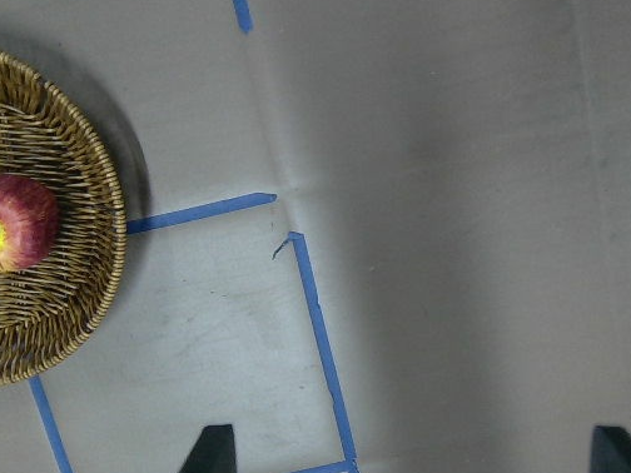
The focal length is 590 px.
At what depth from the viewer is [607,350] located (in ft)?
1.51

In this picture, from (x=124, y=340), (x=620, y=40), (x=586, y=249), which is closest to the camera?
(x=620, y=40)

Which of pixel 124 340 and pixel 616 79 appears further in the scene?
pixel 124 340

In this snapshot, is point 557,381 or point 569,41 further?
point 557,381

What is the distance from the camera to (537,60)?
0.42 metres

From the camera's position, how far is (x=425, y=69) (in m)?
0.43

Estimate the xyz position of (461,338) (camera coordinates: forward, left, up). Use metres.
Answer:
(0.462, -0.117, -0.082)

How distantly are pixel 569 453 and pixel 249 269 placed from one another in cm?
30.9

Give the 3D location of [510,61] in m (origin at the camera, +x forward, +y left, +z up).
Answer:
(0.422, -0.142, 0.128)

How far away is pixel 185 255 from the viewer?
46.3 cm

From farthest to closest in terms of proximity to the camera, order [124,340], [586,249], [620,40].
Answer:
1. [124,340]
2. [586,249]
3. [620,40]

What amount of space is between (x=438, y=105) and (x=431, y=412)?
24.7 cm

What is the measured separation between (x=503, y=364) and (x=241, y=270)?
0.738 ft

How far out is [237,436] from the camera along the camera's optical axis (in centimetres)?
48.9

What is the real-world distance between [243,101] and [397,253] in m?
0.16

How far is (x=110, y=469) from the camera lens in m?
0.50

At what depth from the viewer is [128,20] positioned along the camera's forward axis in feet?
1.41

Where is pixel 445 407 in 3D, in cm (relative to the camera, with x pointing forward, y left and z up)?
(47.3, -10.7, -14.1)

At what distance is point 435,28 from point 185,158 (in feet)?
0.68

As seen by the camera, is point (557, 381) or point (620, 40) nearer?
point (620, 40)

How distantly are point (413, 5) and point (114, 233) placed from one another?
0.27m

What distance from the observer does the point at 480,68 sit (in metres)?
0.42

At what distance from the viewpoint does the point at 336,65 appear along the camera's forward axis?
1.410 feet
